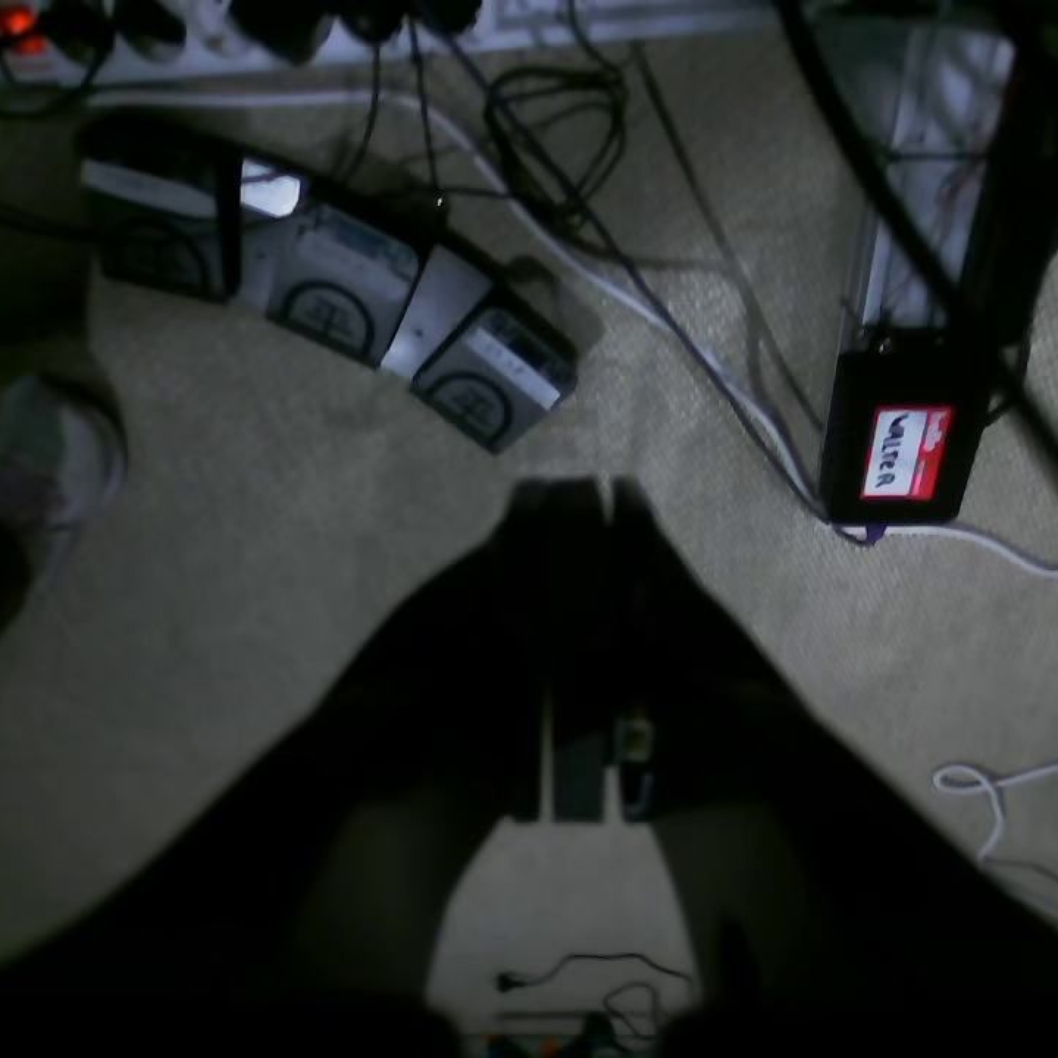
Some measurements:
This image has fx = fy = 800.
The real-world width of the red name sticker seen at [913, 428] is close to 1.9 in.
